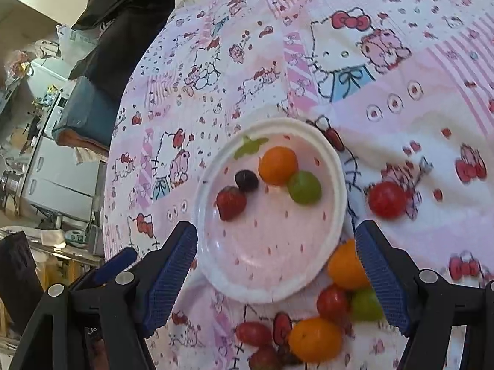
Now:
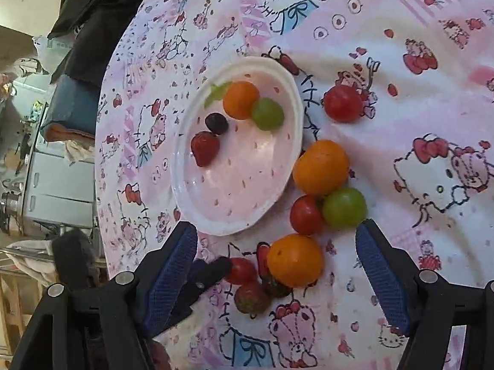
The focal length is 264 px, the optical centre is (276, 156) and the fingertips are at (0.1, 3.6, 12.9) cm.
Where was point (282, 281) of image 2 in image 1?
[299, 355]
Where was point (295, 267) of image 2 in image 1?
[315, 348]
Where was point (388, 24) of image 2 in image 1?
[447, 123]
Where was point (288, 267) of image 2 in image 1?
[310, 348]
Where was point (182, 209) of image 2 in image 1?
[200, 261]
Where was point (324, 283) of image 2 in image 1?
[338, 360]
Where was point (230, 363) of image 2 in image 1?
out of view
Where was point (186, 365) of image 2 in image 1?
out of view
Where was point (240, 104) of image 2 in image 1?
[277, 172]
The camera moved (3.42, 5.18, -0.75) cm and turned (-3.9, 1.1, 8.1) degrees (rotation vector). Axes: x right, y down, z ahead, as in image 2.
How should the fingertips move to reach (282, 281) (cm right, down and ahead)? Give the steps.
In image 1: (299, 355)
Lens distortion: too large to triangulate
Estimated depth ≈ 18.7 cm
Right of the camera ≈ 0.5 cm
Down from the camera ≈ 9.6 cm
Offset = (right, down, depth) − fingertips = (0.5, 9.6, 18.7) − (0.1, 3.6, 12.9) = (0.4, 6.0, 5.8) cm
If I closed now, would that point be between the fingertips? no
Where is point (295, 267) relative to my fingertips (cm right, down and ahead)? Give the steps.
In image 1: (315, 348)
Lens distortion: too large to triangulate
Estimated depth ≈ 18.0 cm
Right of the camera ≈ 1.4 cm
Down from the camera ≈ 8.1 cm
Offset = (right, down, depth) − fingertips = (1.4, 8.1, 18.0) − (0.1, 3.6, 12.9) = (1.3, 4.5, 5.1) cm
If I closed now, would that point be between the fingertips? no
